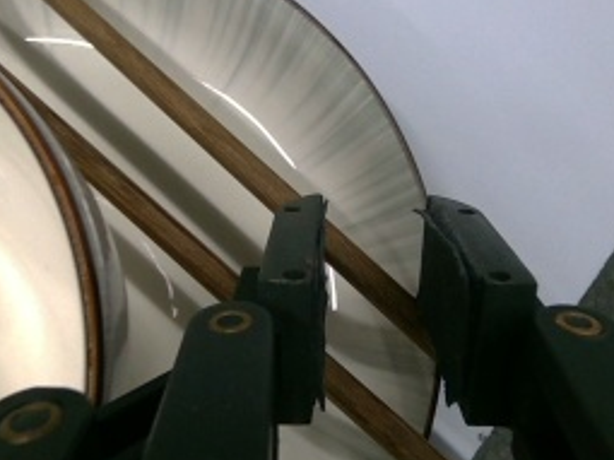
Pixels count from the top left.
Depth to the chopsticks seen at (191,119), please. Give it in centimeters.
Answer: 13.1cm.
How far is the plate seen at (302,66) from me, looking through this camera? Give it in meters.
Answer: 0.128m.
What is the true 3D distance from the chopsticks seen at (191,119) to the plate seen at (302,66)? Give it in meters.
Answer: 0.030m.
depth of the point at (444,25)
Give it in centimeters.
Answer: 16.2cm.
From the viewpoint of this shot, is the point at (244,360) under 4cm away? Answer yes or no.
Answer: No.
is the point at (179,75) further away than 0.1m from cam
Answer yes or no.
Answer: Yes.
